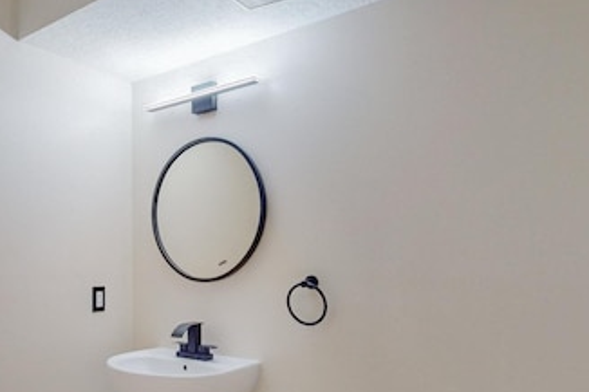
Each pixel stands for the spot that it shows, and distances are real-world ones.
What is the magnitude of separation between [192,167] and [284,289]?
72 centimetres

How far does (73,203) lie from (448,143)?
157 cm

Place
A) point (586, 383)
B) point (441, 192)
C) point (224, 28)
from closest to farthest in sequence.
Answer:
point (586, 383) → point (441, 192) → point (224, 28)

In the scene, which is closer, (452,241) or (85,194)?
(452,241)

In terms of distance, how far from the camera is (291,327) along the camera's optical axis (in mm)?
1899

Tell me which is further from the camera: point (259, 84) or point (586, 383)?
point (259, 84)

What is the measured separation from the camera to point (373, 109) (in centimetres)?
184

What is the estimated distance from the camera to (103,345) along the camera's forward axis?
2213 mm

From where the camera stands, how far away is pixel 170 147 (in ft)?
7.67

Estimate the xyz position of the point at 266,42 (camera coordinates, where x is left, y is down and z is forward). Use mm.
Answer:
(130, -609, 2109)

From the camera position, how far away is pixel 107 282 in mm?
2277

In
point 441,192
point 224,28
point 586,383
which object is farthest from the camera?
point 224,28

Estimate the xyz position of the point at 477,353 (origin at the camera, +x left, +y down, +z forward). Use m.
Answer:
(-0.55, 0.49, 1.58)

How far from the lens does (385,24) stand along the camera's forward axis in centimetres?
186

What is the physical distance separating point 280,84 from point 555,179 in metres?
1.02

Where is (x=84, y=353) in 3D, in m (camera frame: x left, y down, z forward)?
(0.97, 0.72, 2.12)

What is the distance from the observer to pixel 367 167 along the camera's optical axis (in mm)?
1826

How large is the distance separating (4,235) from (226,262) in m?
0.91

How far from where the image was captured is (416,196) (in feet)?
5.68

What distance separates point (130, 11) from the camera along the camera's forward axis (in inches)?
73.0

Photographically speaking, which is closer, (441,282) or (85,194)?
(441,282)

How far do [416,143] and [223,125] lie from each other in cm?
84

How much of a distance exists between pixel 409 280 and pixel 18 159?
1.59m
